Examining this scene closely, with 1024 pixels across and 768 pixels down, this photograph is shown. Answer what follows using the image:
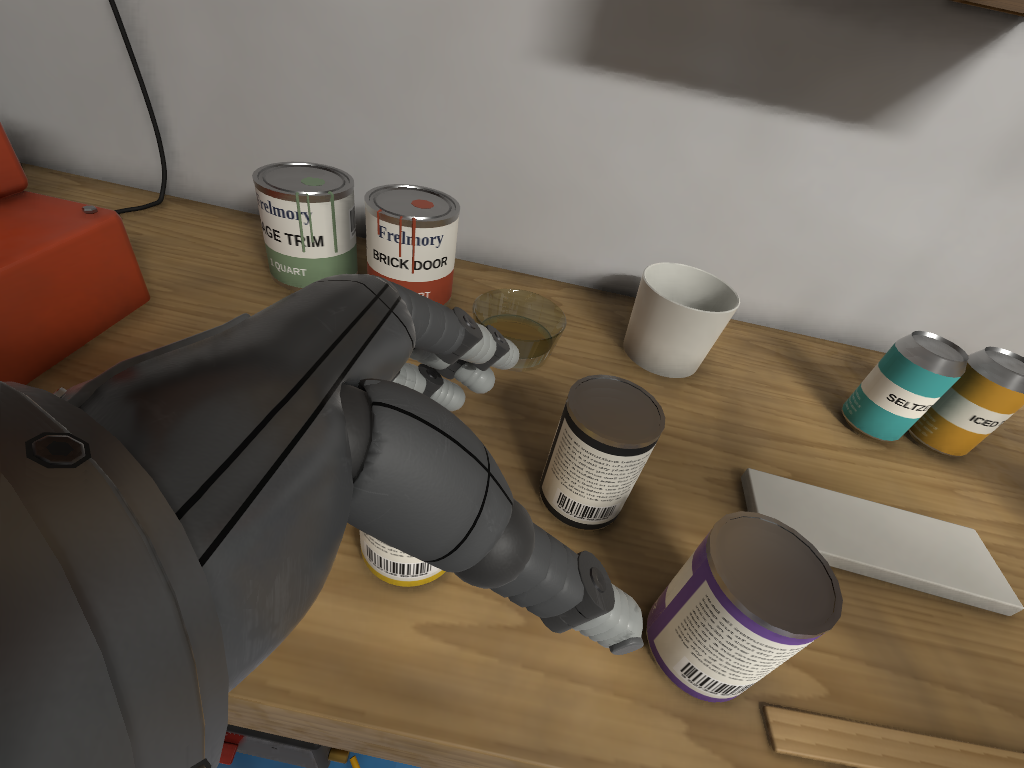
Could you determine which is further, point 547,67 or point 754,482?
point 547,67

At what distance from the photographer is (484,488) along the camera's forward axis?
86mm

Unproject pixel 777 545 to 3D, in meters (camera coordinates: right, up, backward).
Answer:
(0.160, -0.097, -0.290)

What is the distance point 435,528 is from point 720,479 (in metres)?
0.46

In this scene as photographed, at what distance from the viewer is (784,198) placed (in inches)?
24.50

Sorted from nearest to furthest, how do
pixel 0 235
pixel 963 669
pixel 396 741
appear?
pixel 396 741 → pixel 963 669 → pixel 0 235

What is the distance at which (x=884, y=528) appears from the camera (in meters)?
0.44

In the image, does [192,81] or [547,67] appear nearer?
[547,67]

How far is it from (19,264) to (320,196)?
261 millimetres

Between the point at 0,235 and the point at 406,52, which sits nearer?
the point at 0,235

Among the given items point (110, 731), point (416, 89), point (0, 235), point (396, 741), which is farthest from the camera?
point (416, 89)

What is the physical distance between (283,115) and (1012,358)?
0.92 m

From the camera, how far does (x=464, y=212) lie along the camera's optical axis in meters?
0.69

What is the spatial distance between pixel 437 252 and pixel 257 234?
1.043ft

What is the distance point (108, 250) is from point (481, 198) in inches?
16.92

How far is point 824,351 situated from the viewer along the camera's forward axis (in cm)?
70.8

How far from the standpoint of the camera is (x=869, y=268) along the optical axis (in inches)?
26.08

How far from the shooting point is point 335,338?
0.270 feet

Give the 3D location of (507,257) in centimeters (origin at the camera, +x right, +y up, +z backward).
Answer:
(-0.7, 19.2, -72.8)

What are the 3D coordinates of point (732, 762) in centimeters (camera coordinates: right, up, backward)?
(13.6, -23.3, -29.6)

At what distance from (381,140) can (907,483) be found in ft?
2.48

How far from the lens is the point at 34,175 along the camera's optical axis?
28.27 inches

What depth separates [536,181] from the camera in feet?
2.14
